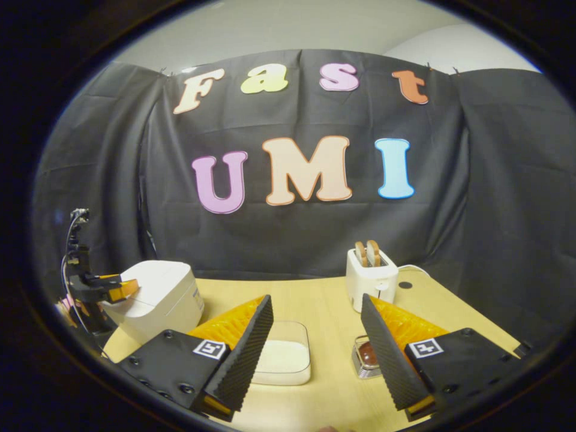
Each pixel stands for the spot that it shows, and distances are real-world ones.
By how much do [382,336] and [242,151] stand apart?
32.28 inches

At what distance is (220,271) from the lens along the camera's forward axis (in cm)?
86.5

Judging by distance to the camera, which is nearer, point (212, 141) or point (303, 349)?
point (303, 349)

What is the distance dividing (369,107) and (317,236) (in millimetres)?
725

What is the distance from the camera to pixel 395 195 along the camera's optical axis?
0.723 m

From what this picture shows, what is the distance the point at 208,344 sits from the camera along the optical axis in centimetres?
6.7

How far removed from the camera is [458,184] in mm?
643

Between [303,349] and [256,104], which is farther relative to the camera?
[256,104]

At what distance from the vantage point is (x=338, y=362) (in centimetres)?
29.5

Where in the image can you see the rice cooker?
(159,299)

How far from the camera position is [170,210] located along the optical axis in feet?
2.586

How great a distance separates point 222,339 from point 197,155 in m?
0.877

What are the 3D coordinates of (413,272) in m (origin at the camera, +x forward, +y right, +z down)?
(0.653, 0.517, 0.274)

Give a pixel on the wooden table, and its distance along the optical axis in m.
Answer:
(320, 299), 0.571 m

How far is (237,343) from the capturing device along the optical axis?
0.077 metres

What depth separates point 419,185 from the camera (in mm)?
697

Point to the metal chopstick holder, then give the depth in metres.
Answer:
(362, 359), 0.229 metres

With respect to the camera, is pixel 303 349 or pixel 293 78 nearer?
pixel 303 349

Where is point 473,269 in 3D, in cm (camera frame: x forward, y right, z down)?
(59.3, 91.2, 30.5)

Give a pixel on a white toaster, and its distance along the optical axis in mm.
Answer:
[372,278], 433 mm

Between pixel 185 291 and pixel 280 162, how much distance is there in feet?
2.016
